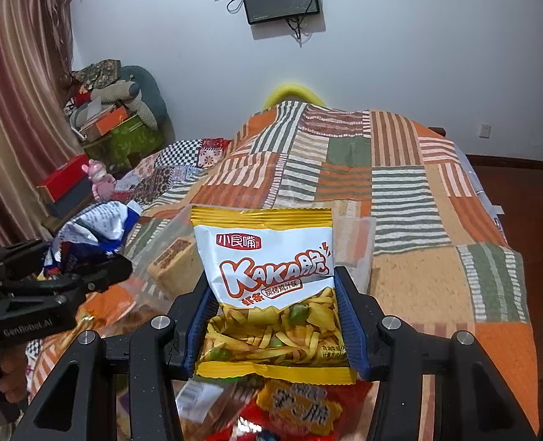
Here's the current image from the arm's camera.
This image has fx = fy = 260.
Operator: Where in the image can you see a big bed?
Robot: [386, 200]
